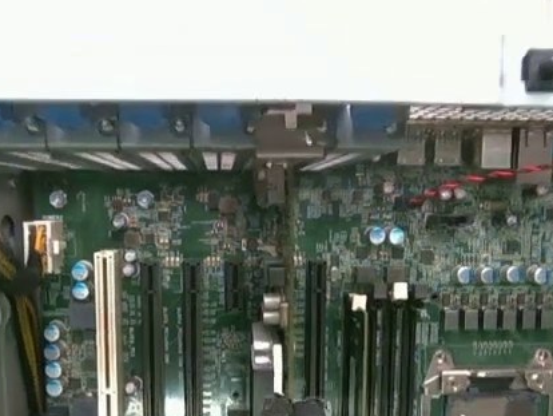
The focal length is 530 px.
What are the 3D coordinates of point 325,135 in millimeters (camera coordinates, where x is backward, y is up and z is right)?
(-156, 21, 14)

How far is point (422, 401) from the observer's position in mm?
271

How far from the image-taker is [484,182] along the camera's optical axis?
27.4 centimetres

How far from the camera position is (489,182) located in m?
0.27

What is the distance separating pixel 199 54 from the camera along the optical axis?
11.1cm

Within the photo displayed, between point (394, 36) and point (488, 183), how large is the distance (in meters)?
0.18

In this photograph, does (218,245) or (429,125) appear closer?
(429,125)

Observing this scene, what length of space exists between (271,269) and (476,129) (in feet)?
0.38

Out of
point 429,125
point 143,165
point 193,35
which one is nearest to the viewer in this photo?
point 193,35

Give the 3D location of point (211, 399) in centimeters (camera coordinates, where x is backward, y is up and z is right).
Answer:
(-26.0, -9.7, -3.3)

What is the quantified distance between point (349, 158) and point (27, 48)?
11.5cm

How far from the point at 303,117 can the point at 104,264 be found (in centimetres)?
13.5

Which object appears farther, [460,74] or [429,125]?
[429,125]

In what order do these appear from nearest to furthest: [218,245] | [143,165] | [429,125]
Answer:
[143,165] < [429,125] < [218,245]

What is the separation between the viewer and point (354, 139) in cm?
15.7

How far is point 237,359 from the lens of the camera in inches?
10.30

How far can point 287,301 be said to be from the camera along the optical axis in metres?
0.26

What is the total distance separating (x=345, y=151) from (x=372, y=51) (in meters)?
0.06

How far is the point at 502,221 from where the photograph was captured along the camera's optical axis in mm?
275

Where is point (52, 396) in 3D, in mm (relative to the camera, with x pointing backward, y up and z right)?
(-251, -94, -112)

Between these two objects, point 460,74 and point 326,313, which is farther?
point 326,313

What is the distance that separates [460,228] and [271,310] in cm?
10.6

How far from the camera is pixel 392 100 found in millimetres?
116
